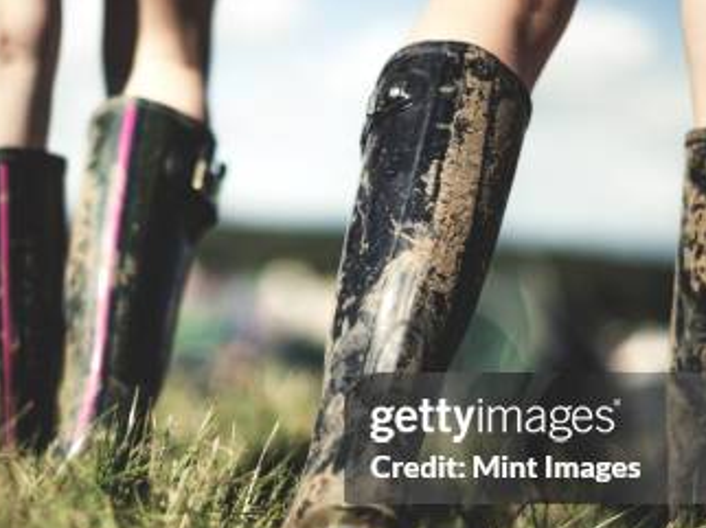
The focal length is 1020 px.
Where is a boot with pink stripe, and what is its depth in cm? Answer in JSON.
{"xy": [130, 264], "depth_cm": 90.4}
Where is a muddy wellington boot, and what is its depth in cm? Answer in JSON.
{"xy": [408, 266], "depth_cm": 68.1}
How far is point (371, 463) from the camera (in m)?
0.663
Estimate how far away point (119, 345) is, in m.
0.891
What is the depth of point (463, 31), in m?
0.713
